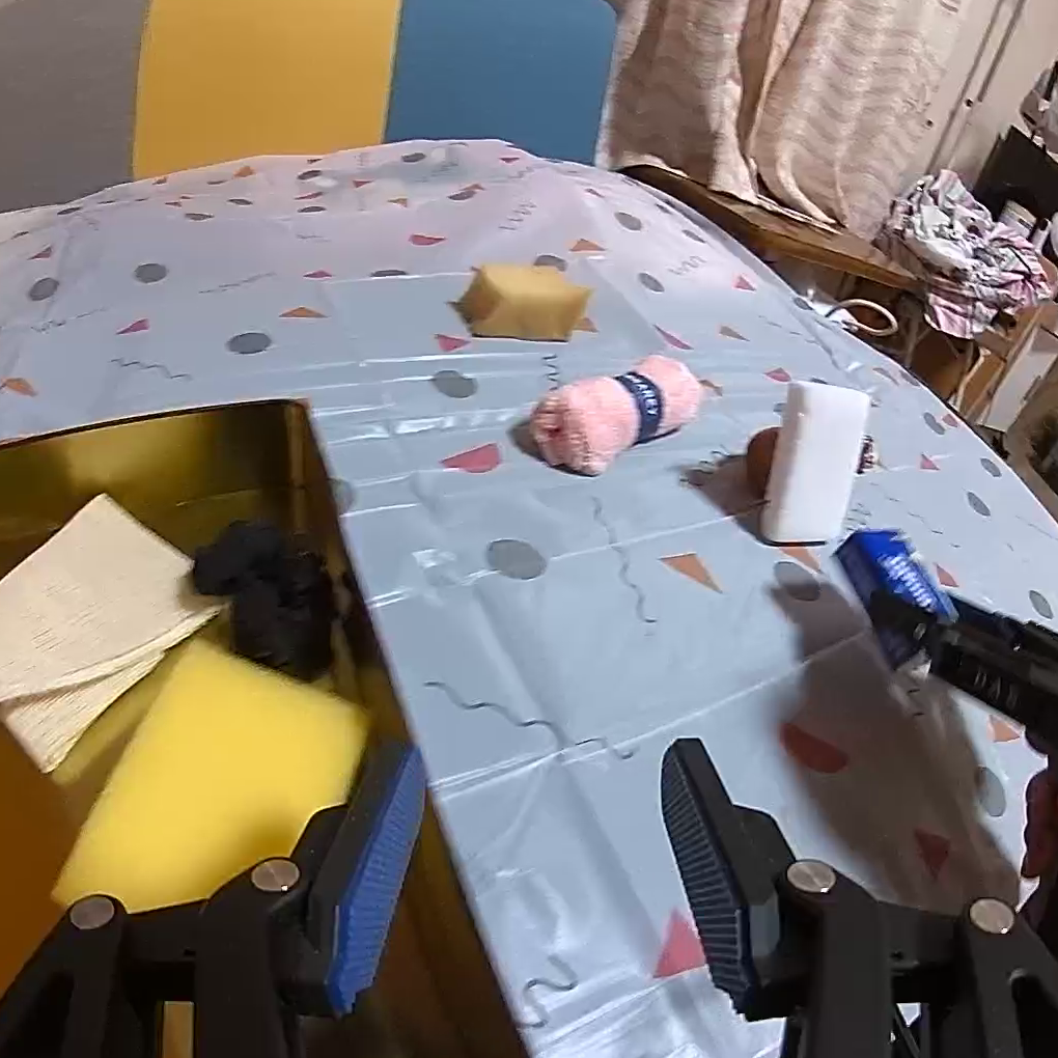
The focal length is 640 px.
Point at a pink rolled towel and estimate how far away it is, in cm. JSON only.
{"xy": [617, 416], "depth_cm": 35.5}
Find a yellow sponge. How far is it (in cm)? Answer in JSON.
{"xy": [213, 774], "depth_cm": 16.2}
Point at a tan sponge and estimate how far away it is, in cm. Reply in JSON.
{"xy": [524, 302], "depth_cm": 42.5}
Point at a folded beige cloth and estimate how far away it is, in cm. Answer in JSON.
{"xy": [67, 618], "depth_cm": 19.1}
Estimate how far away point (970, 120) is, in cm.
131.1
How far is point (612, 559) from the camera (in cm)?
32.1
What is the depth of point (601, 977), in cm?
18.2
